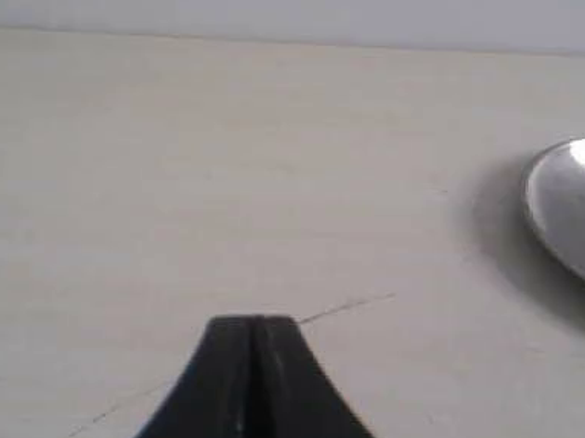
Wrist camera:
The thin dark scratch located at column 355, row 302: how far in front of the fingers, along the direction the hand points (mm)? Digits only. 244
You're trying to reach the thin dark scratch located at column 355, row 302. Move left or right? right
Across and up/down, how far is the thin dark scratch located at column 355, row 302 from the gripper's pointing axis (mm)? right 54; down 132
